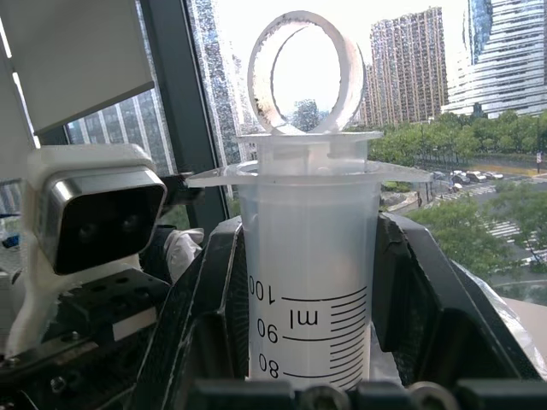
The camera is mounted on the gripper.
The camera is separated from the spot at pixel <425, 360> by 2.5 inches.
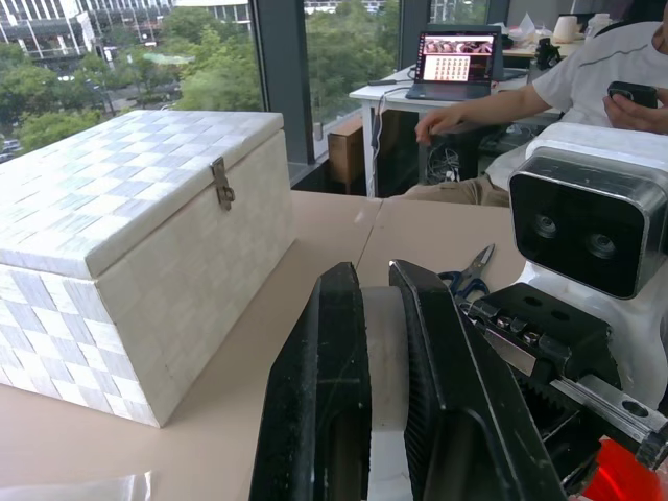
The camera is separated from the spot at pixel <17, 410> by 13.5 inches.
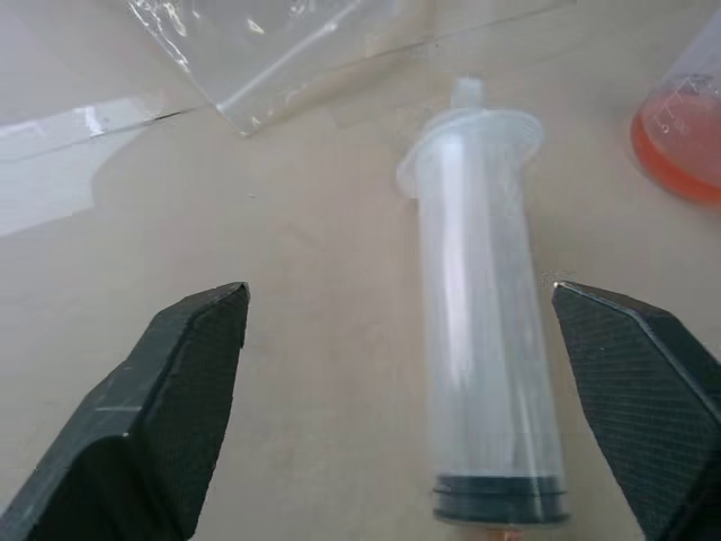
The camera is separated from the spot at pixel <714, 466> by 2.2 inches.
